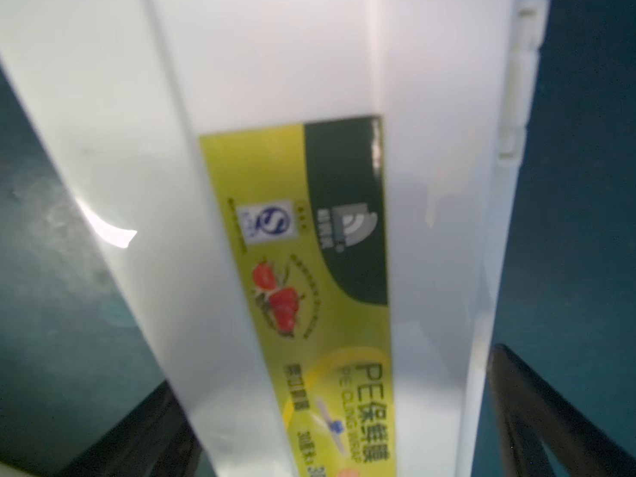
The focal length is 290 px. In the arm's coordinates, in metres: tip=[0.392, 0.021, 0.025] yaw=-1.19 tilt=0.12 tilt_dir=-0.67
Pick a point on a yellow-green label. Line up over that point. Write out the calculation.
Yellow-green label: pixel (320, 274)
Spot straight below the gripper: (345, 372)
Gap right in the image: about -0.007 m
Gap up in the image: about 0.047 m
Image right, in the arm's axes = (cos(yaw), sin(yaw)) = (cos(-1.19), sin(-1.19)) = (0.372, -0.928)
Image up, in the arm's axes = (-sin(yaw), cos(yaw)) = (0.928, 0.372)
Move = gap right * image right + gap up * image up = -0.007 * (0.372, -0.928) + 0.047 * (0.928, 0.372) = (0.041, 0.024) m
Goal = tip + move = (0.392, 0.021) + (0.041, 0.024) = (0.433, 0.045) m
Distance to move = sqrt(0.041^2 + 0.024^2) = 0.048 m
Lined up already (within 0.02 m)? 0.048 >= 0.02, so no
